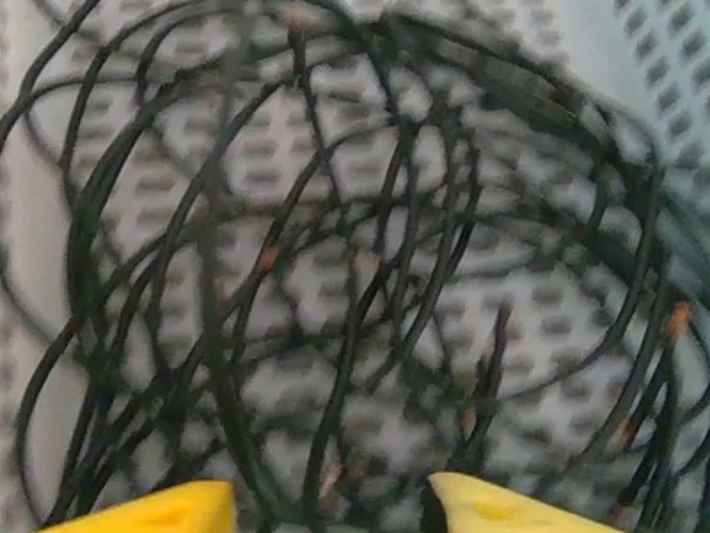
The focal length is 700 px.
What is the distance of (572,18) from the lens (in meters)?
0.25

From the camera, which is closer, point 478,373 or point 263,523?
point 263,523

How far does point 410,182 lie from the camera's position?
204mm

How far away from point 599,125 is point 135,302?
15.1 centimetres

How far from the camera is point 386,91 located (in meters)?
0.22

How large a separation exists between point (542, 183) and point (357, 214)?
60 millimetres

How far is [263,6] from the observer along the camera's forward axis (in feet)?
0.73

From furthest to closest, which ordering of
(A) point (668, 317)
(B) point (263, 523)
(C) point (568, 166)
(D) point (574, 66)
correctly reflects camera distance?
(D) point (574, 66) > (C) point (568, 166) > (A) point (668, 317) > (B) point (263, 523)

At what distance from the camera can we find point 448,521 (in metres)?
0.08

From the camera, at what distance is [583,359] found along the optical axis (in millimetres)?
187

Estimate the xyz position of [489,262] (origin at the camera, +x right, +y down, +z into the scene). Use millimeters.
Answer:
(39, -1, 206)

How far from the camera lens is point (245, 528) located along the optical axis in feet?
0.53

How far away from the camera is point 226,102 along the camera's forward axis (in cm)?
20.2

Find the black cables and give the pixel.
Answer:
[338, 272]

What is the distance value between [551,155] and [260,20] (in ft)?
0.33

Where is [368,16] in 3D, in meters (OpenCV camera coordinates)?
(0.004, -0.084, 0.234)

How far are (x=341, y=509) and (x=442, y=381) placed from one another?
42 millimetres

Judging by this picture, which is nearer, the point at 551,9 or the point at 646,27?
the point at 646,27
